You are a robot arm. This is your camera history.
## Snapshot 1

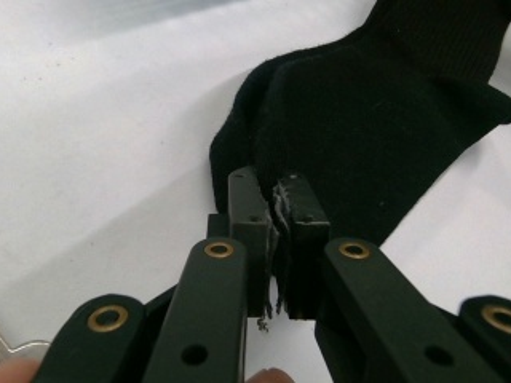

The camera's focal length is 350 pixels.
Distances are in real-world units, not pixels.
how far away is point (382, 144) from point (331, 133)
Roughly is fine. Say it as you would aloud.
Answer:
twenty-eight millimetres
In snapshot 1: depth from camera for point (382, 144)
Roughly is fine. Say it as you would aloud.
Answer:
one hundred seventy millimetres
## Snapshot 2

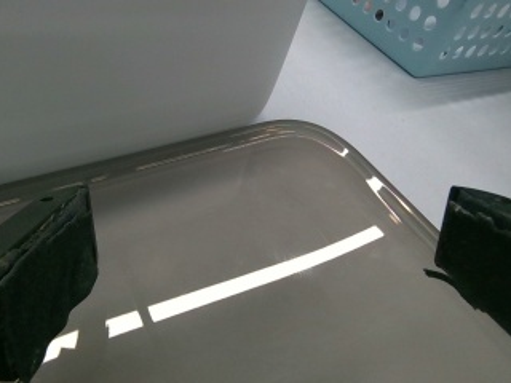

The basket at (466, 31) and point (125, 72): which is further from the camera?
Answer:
the basket at (466, 31)
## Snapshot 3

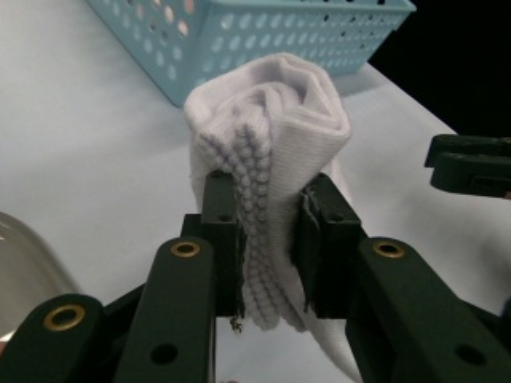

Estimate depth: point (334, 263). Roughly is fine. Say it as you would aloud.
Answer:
eighty millimetres
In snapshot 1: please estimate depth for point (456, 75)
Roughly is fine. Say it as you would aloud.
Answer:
two hundred seventeen millimetres
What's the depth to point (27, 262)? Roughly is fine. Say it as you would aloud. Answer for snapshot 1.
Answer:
ninety-three millimetres
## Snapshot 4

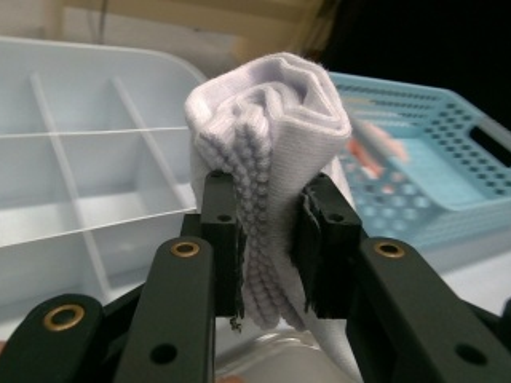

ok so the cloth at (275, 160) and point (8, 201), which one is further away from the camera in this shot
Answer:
point (8, 201)
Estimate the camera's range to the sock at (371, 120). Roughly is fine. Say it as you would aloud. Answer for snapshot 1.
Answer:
one hundred seventy-five millimetres
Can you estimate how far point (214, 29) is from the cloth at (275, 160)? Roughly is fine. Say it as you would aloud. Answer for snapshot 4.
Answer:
one thousand six hundred eighty-eight millimetres
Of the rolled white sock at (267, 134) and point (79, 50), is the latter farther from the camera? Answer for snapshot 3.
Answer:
yes
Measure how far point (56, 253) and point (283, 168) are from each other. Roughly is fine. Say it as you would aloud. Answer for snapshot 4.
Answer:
one hundred forty-two millimetres
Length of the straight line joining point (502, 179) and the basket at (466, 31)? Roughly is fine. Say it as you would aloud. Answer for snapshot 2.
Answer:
one hundred thirteen millimetres
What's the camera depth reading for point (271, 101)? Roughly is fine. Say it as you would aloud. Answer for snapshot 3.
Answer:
ninety-nine millimetres
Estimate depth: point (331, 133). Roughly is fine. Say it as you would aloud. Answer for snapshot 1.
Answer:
one hundred sixty millimetres
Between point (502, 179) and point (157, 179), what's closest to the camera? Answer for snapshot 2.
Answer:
point (157, 179)
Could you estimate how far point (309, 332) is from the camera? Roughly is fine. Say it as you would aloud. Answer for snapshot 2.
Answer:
one hundred twenty-three millimetres
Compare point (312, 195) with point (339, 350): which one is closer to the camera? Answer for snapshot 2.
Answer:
point (339, 350)
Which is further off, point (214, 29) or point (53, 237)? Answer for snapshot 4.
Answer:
point (214, 29)
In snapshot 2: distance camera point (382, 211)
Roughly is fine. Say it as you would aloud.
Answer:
one hundred seventy-two millimetres
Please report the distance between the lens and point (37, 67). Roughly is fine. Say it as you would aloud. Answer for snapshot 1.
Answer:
one hundred twenty-four millimetres
